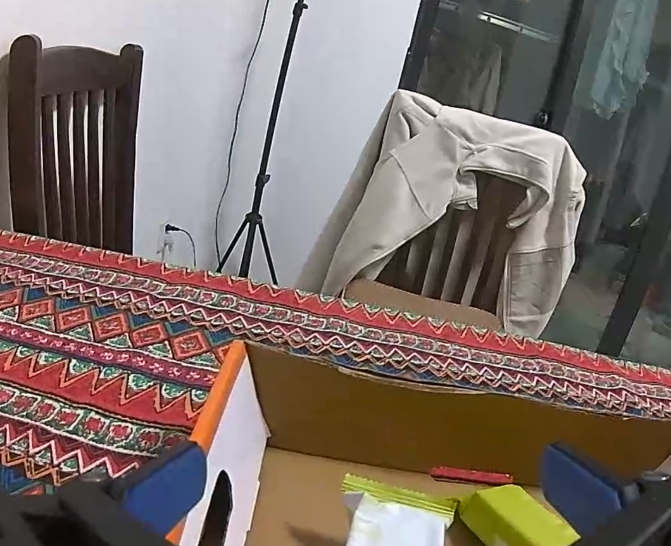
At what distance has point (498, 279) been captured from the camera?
1.202 m

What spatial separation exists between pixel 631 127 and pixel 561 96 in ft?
1.591

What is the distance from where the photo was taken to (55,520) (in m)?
0.077

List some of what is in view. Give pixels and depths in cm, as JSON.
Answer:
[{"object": "open cardboard box", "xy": [450, 404], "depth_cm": 29.7}, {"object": "red patterned tablecloth", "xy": [14, 340], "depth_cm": 34.9}, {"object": "green packet", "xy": [517, 523], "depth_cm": 24.0}]

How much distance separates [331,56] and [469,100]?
24.11 inches

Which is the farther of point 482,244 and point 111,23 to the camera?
point 482,244

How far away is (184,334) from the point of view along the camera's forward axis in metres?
0.416

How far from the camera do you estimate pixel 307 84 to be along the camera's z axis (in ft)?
5.240

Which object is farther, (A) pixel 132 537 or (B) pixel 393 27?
(B) pixel 393 27

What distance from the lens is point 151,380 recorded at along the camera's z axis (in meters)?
0.348

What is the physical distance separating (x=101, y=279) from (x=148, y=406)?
0.655 feet

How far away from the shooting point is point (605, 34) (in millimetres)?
1868

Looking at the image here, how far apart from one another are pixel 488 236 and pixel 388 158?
0.962 ft

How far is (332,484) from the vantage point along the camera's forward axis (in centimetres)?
29.3

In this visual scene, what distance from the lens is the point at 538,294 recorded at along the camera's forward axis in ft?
3.833

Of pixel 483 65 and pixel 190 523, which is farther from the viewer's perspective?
pixel 483 65

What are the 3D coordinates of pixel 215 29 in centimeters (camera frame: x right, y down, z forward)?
(-32.5, -64.9, 127.7)

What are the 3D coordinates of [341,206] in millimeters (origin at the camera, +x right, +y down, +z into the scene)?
(12, -153, 1210)
